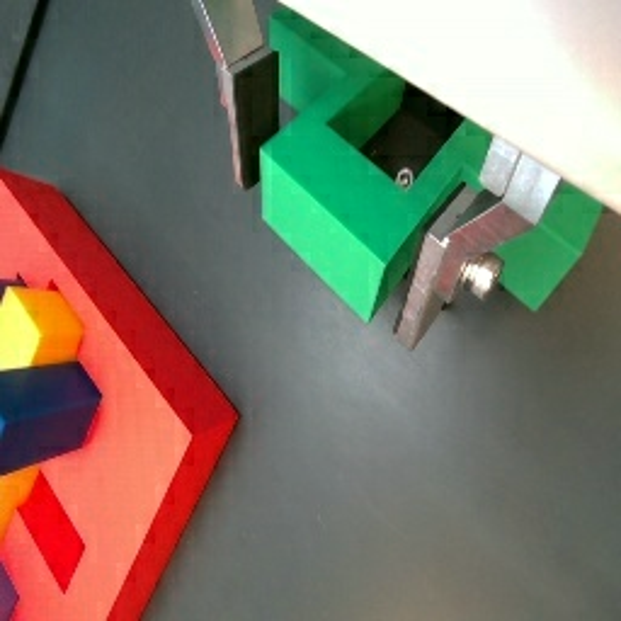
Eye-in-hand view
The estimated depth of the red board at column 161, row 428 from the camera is 22 centimeters.
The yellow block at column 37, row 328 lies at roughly 22 centimeters from the camera.
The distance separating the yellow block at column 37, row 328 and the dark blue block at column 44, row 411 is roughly 4 centimeters.
